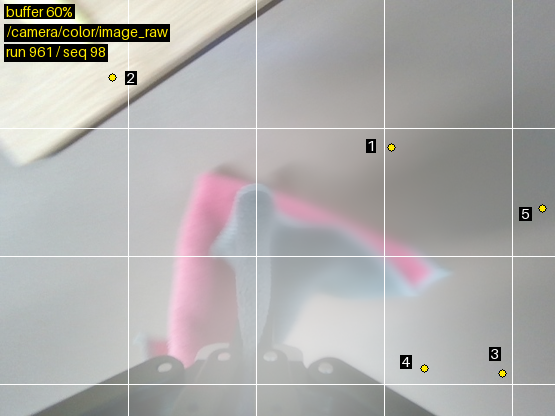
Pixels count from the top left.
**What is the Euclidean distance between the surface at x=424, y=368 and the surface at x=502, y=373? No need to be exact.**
0.06 metres

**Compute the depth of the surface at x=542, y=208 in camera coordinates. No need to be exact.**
0.20 metres

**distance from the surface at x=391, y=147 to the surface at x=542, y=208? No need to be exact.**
0.10 metres

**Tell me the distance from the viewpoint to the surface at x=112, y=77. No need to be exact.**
0.18 metres

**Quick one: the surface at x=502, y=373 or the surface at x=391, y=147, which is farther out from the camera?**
the surface at x=502, y=373

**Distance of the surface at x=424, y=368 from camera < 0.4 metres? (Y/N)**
Y

